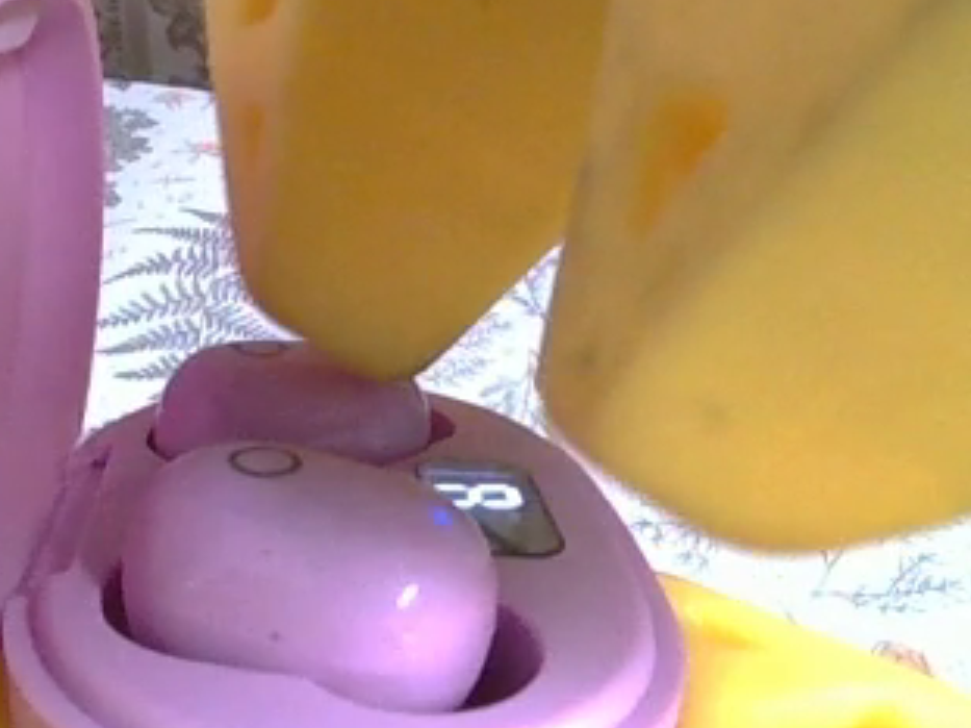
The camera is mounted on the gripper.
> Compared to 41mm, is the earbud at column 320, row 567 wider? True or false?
False.
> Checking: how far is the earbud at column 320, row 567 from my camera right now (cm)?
6cm.
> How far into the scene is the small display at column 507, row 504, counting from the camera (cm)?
8cm.
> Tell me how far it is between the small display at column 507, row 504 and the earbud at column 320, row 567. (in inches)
1in.
